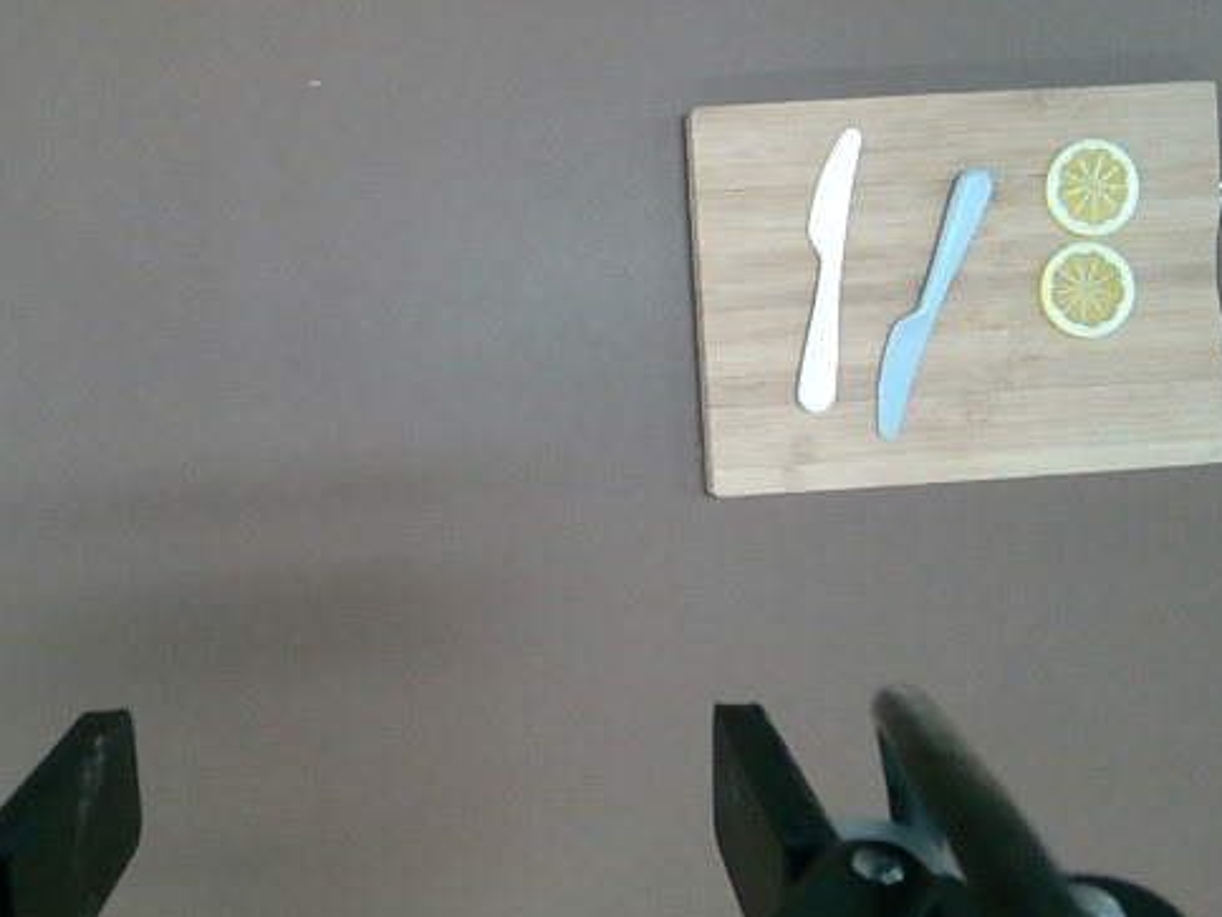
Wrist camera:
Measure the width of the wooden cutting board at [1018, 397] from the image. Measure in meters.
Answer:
~0.324 m
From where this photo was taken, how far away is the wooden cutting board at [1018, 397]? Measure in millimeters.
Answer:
~598 mm
